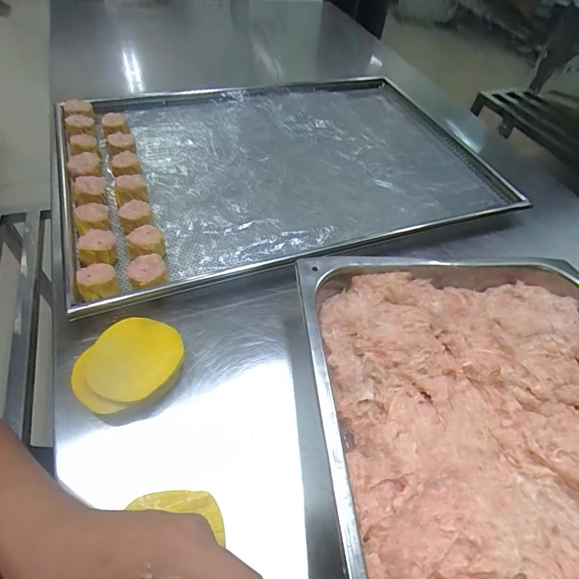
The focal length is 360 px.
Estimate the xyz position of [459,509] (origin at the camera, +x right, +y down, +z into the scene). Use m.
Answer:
(0.123, 0.160, 0.261)

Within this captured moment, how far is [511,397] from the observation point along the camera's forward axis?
1.049 feet

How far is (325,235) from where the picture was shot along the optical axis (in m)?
0.458

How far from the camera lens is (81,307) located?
1.126ft

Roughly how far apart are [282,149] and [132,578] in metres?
0.564

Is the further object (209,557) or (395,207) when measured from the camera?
(395,207)

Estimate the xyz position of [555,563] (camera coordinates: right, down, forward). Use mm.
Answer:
(179, 185, 243)

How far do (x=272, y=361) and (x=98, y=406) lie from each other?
157 millimetres

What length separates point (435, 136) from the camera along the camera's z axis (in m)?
0.656

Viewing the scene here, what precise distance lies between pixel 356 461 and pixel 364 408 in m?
0.042

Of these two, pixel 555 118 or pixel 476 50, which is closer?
pixel 476 50

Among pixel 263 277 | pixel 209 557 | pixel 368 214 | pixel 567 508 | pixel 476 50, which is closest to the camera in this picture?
pixel 209 557

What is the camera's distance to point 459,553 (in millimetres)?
249

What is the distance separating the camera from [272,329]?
1.262 ft

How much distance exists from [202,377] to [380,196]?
0.367 meters

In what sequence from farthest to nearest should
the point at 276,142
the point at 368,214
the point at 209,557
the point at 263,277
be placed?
the point at 276,142
the point at 368,214
the point at 263,277
the point at 209,557

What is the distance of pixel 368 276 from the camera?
359mm

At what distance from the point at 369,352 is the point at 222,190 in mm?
325

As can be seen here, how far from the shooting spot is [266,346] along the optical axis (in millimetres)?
371

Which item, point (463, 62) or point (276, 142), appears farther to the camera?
point (463, 62)

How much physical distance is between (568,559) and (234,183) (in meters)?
0.517

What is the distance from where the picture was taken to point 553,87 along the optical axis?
148.7 centimetres

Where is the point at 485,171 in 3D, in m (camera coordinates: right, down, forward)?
(0.328, -0.198, 0.603)
